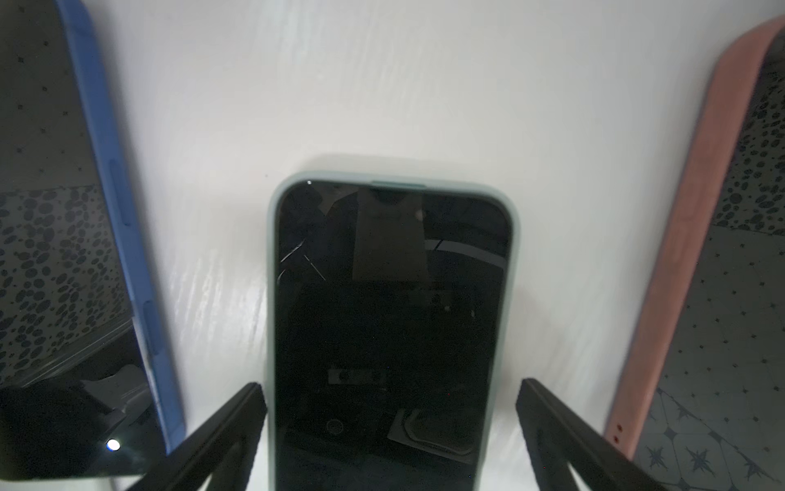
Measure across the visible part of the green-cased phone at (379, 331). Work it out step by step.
Real size ≈ 7.4 cm
Opposite edges: (269, 331), (502, 333)
Size in the image = √((502 - 269)² + (333 - 331)²) = 233 px
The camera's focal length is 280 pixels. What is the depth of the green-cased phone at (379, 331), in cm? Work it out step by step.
Depth = focal length × real size / size in the image = 280 × 7.4 / 233 = 8.9 cm
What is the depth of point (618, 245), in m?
0.093
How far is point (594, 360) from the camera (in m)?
0.099
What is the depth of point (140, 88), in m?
0.083
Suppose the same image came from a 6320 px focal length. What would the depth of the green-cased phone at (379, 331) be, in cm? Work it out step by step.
Depth = focal length × real size / size in the image = 6320 × 7.4 / 233 = 200.7 cm
